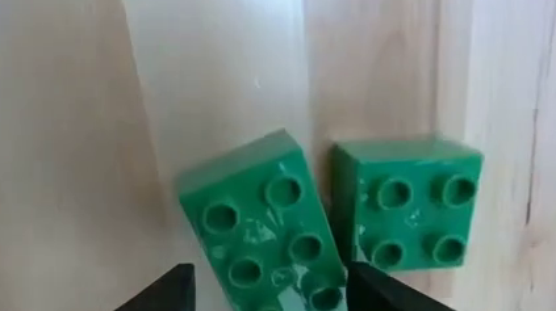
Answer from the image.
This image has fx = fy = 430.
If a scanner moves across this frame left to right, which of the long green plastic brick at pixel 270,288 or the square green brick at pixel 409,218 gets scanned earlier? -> The long green plastic brick
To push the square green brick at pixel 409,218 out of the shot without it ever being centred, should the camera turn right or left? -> Left
